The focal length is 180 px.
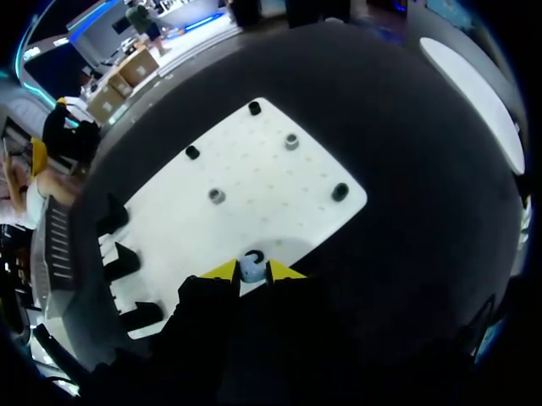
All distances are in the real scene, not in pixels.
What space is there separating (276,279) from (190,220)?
0.093 metres

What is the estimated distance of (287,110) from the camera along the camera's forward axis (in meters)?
0.173

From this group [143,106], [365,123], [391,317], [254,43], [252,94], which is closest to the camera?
[391,317]

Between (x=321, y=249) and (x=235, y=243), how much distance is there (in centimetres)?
6.5

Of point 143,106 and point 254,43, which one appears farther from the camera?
point 143,106

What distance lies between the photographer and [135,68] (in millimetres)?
1573

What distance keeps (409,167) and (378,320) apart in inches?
5.32

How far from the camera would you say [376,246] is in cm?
11.2

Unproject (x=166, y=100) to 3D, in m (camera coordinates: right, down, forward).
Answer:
(-0.165, -0.172, 0.251)

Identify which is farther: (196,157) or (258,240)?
(196,157)

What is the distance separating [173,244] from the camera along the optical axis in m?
0.147

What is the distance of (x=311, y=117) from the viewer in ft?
0.535

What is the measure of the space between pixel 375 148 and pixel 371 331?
15.8 centimetres

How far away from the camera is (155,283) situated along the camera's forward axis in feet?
0.453

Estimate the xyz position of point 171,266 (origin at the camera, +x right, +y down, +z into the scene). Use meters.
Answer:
(-0.081, 0.062, 0.140)

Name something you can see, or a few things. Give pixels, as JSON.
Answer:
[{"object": "small pale blue earbud", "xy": [251, 266]}]

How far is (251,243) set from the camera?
0.430 feet

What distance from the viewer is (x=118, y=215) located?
0.512ft
